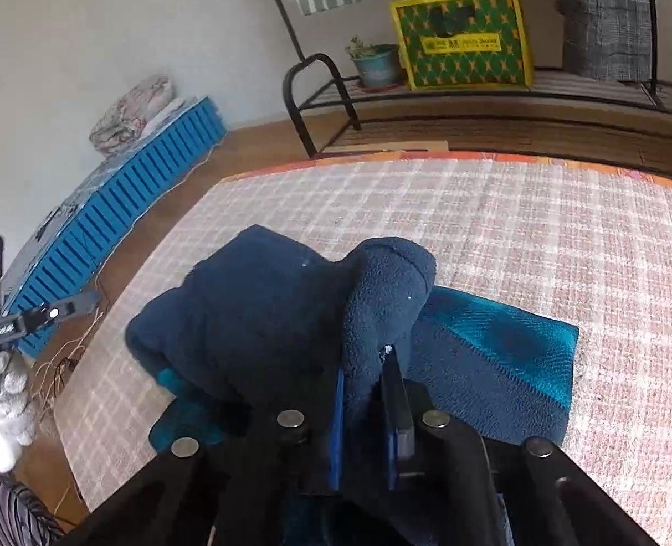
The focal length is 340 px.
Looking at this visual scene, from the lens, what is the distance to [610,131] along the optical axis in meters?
0.75

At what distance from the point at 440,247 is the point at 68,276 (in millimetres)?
1780

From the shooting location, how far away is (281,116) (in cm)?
173.1

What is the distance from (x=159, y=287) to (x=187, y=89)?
1.94 metres

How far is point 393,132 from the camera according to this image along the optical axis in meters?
1.15

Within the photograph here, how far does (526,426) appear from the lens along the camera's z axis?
0.447 feet

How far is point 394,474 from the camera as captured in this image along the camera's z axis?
6.4 centimetres

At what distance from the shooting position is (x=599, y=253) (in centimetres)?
24.7

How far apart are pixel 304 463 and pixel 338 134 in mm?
1311

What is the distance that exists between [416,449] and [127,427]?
0.41m

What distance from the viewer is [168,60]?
1691 millimetres

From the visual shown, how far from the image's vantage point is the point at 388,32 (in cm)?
105.5

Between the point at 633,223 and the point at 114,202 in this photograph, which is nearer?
the point at 633,223

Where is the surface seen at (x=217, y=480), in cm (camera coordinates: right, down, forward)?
(-2.8, 4.8, 6.4)

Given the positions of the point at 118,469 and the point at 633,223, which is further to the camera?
the point at 118,469

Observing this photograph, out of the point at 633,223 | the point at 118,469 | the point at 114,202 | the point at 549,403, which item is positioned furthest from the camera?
the point at 114,202

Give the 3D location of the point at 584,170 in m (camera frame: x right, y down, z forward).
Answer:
(0.302, -0.124, 0.319)

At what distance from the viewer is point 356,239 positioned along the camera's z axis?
0.38 meters

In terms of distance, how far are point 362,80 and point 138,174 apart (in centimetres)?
134.2

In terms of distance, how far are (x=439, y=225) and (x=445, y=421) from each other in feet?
0.98

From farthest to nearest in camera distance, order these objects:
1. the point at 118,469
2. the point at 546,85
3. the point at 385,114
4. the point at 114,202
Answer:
the point at 114,202
the point at 385,114
the point at 546,85
the point at 118,469

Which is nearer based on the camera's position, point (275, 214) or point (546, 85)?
point (275, 214)

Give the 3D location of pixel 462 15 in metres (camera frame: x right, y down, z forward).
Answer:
(0.288, -0.604, 0.586)
